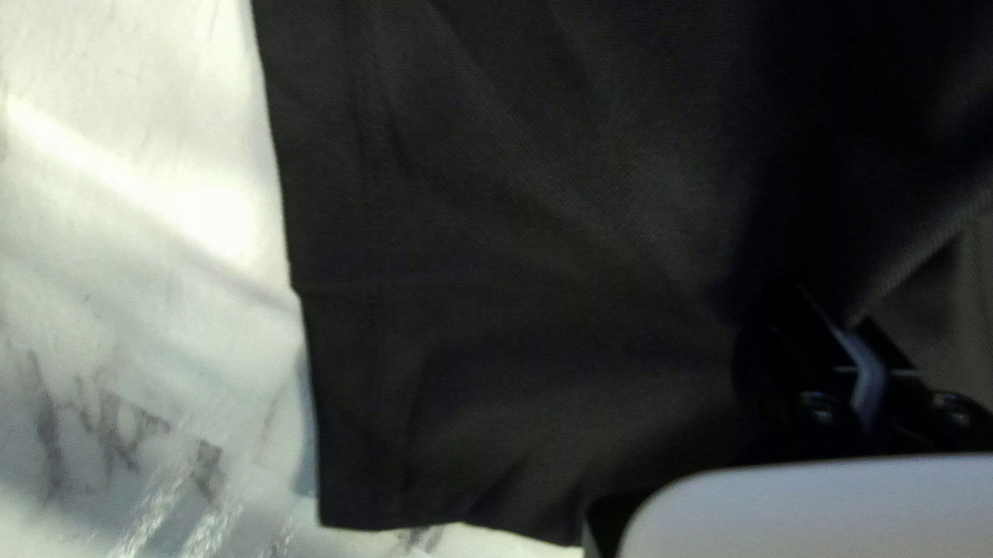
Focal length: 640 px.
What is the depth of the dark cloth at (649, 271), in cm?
16.1
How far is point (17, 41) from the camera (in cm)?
14.1
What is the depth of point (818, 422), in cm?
10.7
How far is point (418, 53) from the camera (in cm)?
13.8
